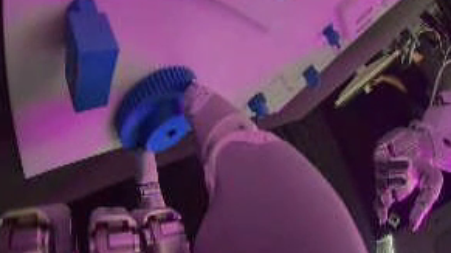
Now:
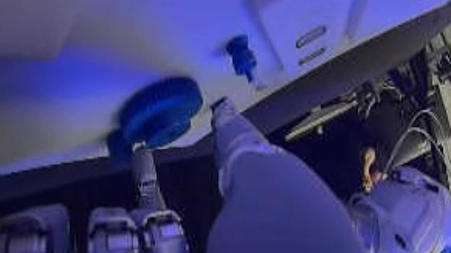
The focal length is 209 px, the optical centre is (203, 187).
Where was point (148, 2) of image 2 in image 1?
[306, 15]
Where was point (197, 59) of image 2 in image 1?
[309, 41]
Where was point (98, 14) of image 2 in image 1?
[291, 21]
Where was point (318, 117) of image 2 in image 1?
[364, 75]
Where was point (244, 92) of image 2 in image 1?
[322, 59]
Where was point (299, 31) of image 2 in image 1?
[358, 15]
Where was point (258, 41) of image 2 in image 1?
[336, 24]
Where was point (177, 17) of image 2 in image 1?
[311, 20]
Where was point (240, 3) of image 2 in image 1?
[334, 9]
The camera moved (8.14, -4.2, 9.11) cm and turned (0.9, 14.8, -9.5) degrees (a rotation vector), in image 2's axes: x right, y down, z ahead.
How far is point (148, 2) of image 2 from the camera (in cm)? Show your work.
In image 1: (306, 15)
Lens distortion: too large to triangulate
Estimated depth ~ 6.2 cm
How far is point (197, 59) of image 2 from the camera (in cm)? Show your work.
In image 1: (309, 41)
Lens distortion: too large to triangulate
Estimated depth ~ 11.5 cm
